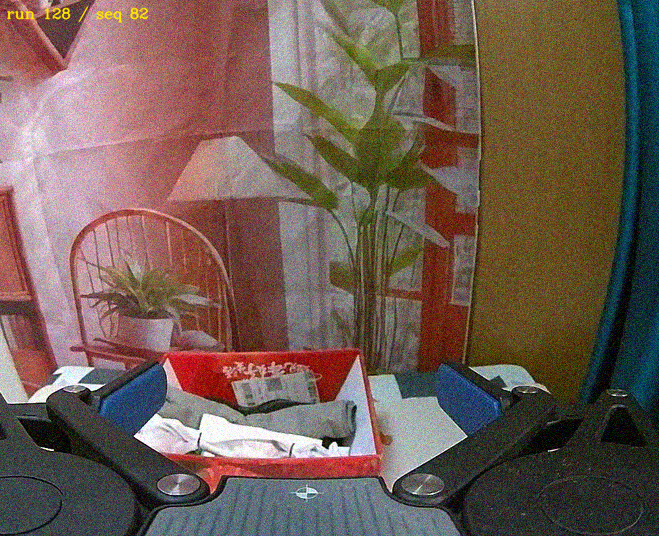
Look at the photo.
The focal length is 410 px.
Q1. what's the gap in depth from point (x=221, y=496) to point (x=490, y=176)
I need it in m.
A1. 0.701 meters.

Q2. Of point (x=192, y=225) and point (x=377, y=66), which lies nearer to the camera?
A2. Point (x=377, y=66).

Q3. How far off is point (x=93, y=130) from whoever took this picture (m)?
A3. 0.752 meters.

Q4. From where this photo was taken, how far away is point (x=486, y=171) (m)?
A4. 0.757 meters.

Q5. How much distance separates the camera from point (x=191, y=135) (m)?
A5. 0.757 meters.

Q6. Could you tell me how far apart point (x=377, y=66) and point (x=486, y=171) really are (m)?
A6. 0.290 meters.

